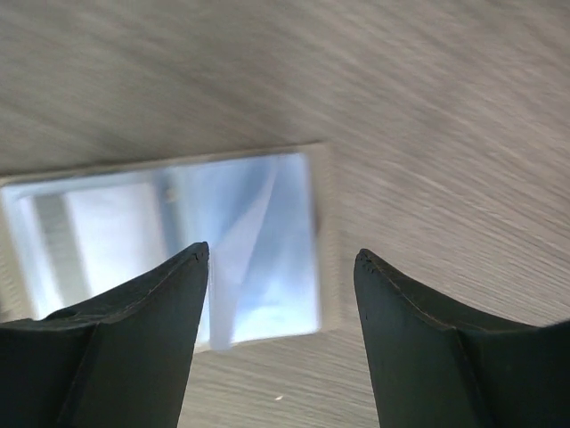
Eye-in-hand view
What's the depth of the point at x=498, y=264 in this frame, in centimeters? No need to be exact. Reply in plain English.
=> The distance from the camera to the point at x=498, y=264 is 21 cm.
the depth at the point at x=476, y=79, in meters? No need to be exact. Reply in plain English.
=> The distance between the lens and the point at x=476, y=79 is 0.18 m.
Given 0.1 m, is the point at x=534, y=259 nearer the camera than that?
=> No.
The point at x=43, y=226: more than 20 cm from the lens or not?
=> No.
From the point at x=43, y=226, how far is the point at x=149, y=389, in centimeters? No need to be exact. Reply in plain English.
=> In the real scene, the point at x=43, y=226 and the point at x=149, y=389 are separated by 11 cm, point to point.
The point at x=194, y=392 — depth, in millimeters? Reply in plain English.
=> From where the picture was taken, the point at x=194, y=392 is about 197 mm away.
